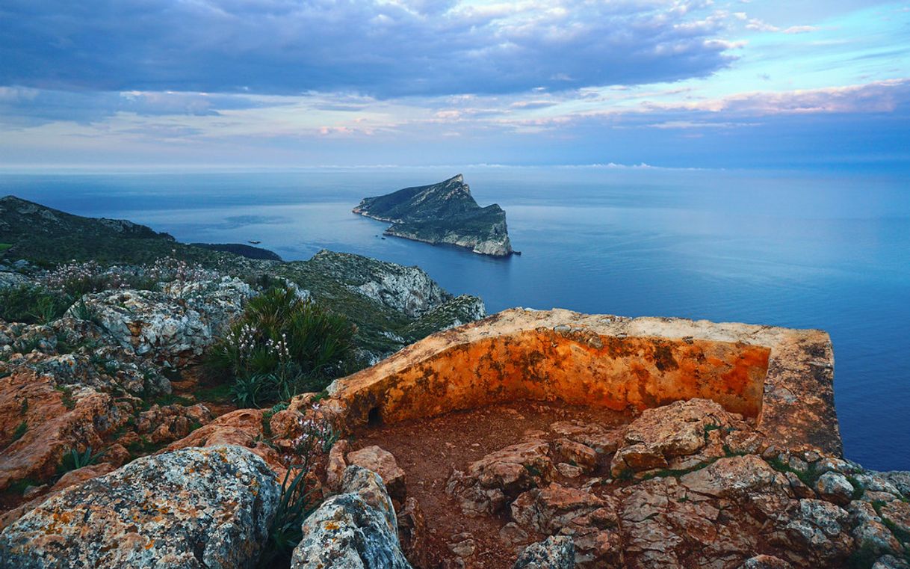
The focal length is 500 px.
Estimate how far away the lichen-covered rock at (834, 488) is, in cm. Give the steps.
Edges: (815, 481), (853, 496)
True size ~ 29.3 cm
Size in pixels = sqrt((853 - 815)**2 + (496 - 481)**2) = 41 px
Depth = focal length * true size / size in pixels = 500 * 29.3 / 41 = 357.3 cm
